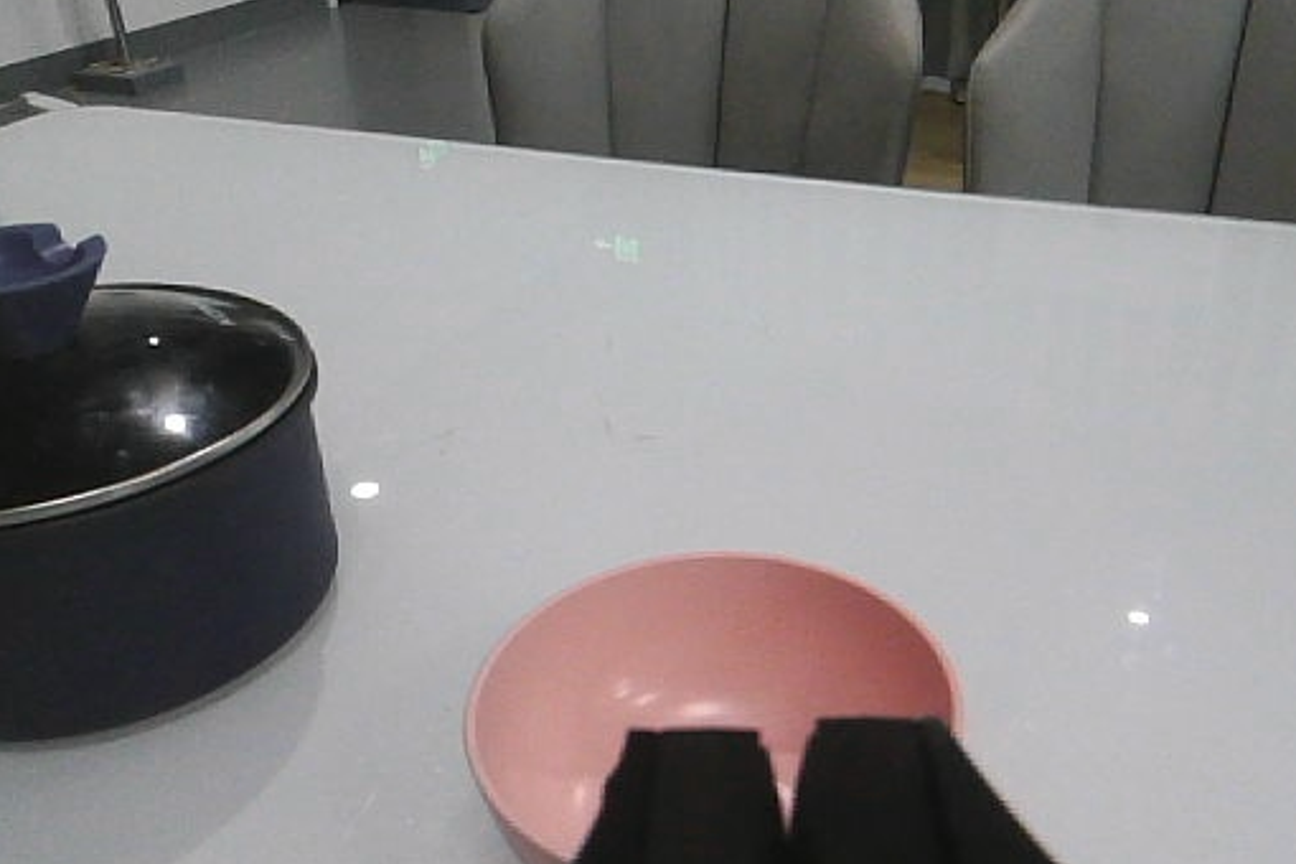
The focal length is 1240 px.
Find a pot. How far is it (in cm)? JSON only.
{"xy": [141, 501], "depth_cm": 38.0}
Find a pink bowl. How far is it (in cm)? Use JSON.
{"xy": [689, 641], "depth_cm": 40.1}
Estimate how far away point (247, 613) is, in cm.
42.9
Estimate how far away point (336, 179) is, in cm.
92.1
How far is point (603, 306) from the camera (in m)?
0.722
